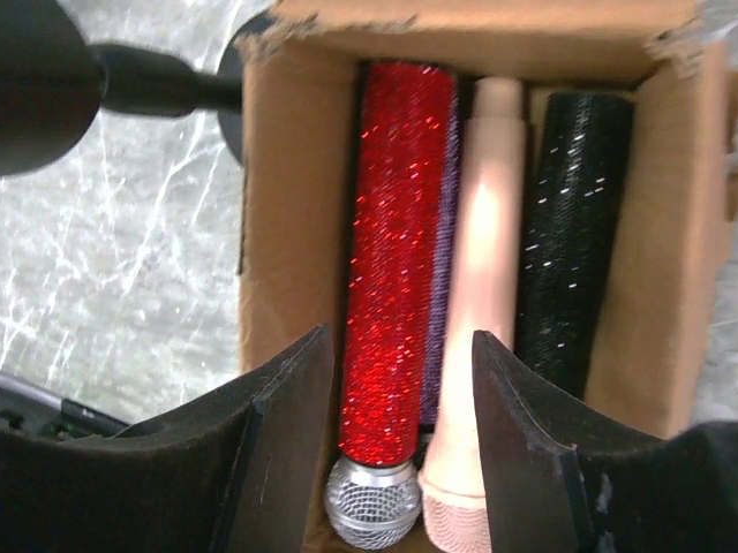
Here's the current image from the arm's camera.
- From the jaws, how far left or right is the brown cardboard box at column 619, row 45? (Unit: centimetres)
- Right by 6.4 centimetres
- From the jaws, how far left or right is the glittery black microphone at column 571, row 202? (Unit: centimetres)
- Right by 7.8 centimetres
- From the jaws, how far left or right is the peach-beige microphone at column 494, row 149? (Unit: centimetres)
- Right by 4.1 centimetres
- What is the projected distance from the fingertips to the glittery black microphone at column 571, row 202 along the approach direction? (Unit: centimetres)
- Around 10.0 centimetres
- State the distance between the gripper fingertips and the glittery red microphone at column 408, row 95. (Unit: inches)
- Around 4.6 inches
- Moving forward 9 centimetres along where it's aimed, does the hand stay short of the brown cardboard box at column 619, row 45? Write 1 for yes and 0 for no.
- 0
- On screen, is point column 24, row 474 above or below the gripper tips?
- Below
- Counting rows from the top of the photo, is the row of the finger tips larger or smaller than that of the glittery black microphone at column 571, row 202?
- Larger
